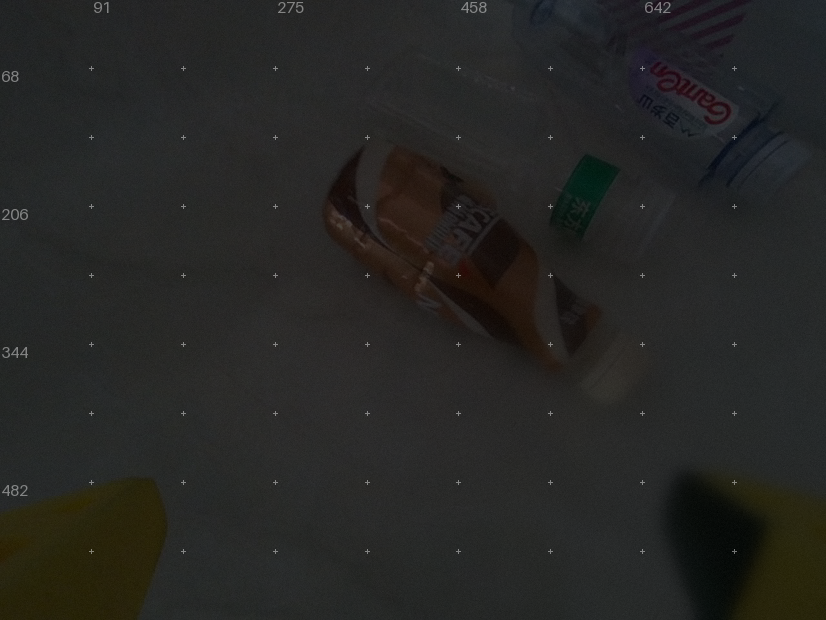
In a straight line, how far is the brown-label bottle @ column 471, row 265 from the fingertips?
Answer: roughly 143 mm
